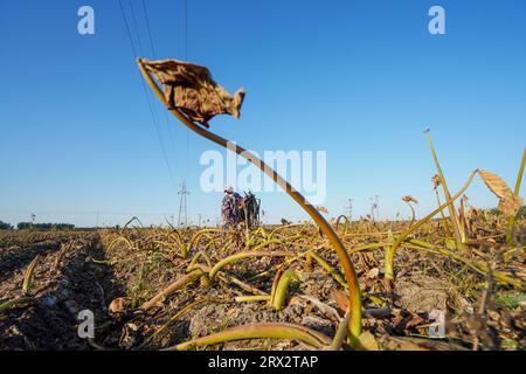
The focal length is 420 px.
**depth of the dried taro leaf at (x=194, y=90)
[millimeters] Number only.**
613

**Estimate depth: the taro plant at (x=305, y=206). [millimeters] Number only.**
648

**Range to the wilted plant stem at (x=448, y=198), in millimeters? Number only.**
1138

